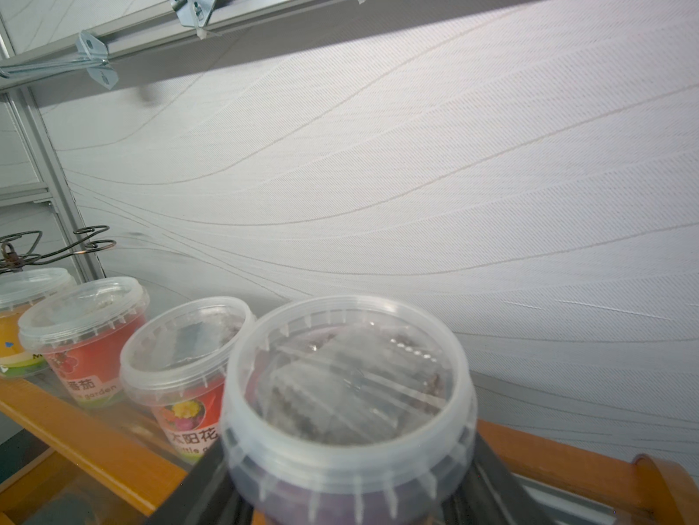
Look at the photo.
Between the spot at column 143, row 200 and the spot at column 452, row 419, how far is it, in centimeters? Round it. Don't use digits.
Answer: sixty-six centimetres
Compared with the spot at column 52, row 390, is the spot at column 35, row 274 closer to the camera? (yes/no)
Answer: no
the camera and the spot at column 624, row 351 less than 20 centimetres apart? (yes/no)
Answer: no
Are the camera and the spot at column 143, row 200 separated by more than 95 centimetres? (yes/no)
Answer: no
What distance separates the spot at column 281, row 266 from the camera, in centimeters? Round it. Don't use digits.
Answer: fifty centimetres
Is the spot at column 124, row 359 more distant from the camera than 6.4 centimetres? (yes/no)
Answer: yes
Check whether the distance from the camera to the spot at column 452, row 419 exceeds 4.3 centimetres. (yes/no)
Answer: yes
